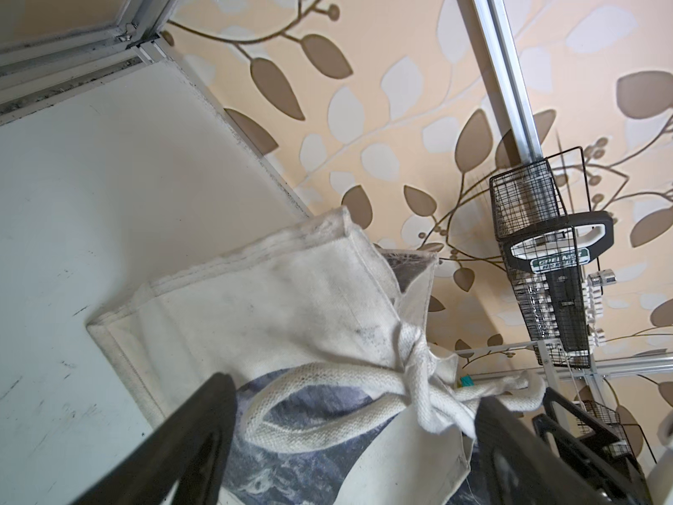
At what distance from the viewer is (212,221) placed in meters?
0.43

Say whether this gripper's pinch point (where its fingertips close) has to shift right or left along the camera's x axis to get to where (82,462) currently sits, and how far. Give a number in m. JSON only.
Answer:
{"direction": "left", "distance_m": 0.223}

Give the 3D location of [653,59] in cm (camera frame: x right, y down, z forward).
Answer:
(42.3, -24.1, 33.7)

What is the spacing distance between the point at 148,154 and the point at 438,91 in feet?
1.38

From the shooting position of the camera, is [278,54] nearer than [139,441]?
No

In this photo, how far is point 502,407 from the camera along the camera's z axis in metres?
0.09

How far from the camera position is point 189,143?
0.44m

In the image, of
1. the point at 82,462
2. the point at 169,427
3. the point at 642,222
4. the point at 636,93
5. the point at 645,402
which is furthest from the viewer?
the point at 645,402

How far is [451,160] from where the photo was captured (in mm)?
489

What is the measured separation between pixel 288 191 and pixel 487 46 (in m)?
0.41

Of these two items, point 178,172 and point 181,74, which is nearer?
point 178,172

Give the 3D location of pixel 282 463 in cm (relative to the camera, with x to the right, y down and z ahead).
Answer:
(-4.5, 17.1, 24.9)

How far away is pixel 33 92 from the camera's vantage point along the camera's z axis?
0.33 metres

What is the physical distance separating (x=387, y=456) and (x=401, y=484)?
3.2 centimetres

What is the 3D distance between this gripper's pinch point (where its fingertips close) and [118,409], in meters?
0.30

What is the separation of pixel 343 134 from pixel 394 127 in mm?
93

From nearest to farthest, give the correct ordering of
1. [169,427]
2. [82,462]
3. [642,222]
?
[169,427] < [82,462] < [642,222]

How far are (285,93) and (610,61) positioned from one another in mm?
478

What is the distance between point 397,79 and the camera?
0.43 metres

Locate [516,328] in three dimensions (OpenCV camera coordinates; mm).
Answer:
(510, 199, 748)

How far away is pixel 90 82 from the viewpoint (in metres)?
0.36

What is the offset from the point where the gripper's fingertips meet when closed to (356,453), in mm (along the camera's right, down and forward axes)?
(15, 143, 195)

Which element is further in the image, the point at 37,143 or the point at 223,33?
the point at 223,33

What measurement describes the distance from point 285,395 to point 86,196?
0.30 m

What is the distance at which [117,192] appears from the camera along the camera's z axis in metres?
0.34

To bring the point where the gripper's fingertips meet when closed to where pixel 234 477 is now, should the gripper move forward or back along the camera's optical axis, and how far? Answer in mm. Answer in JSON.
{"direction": "forward", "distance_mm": 152}

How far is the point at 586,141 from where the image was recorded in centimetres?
41.6
